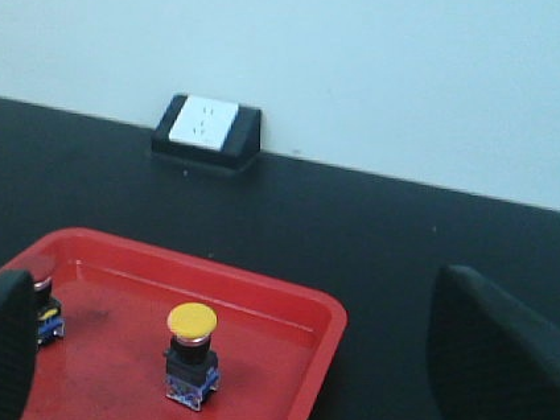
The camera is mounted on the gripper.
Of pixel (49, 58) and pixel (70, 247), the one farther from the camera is pixel (49, 58).
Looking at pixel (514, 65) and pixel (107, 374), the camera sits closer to pixel (107, 374).
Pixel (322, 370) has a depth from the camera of 0.542 m.
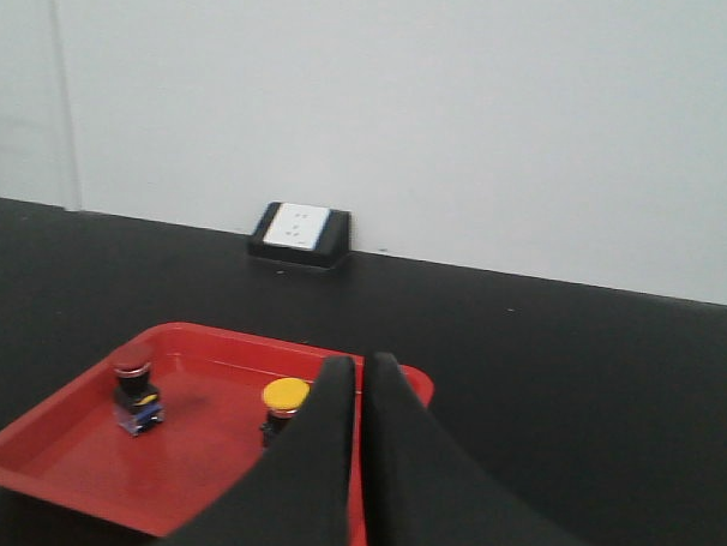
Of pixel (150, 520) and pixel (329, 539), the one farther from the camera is pixel (150, 520).
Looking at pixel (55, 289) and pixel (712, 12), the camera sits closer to pixel (712, 12).
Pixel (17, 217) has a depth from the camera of 1.105 m.
